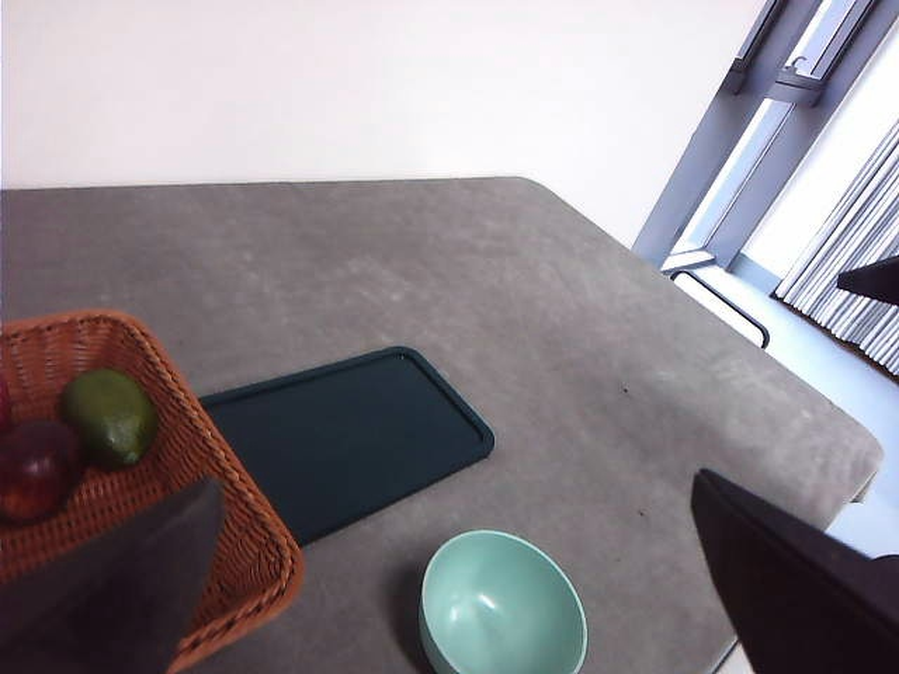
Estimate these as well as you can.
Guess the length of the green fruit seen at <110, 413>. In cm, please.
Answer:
7.3 cm
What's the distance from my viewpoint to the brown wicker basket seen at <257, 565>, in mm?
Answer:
409 mm
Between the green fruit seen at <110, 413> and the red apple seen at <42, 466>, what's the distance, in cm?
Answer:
5.8 cm
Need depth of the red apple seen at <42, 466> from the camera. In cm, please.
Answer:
39.4 cm
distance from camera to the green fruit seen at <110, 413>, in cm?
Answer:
44.2 cm
